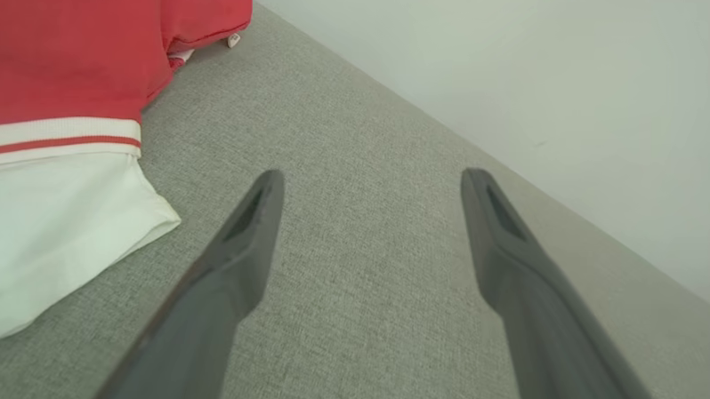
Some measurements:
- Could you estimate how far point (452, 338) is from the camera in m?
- 0.251 meters
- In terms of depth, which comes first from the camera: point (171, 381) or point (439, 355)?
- point (171, 381)
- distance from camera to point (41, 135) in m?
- 0.184 meters
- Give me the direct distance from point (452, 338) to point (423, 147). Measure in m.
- 0.188 meters
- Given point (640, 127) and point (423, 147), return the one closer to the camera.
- point (423, 147)
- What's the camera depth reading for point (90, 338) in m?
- 0.167 meters
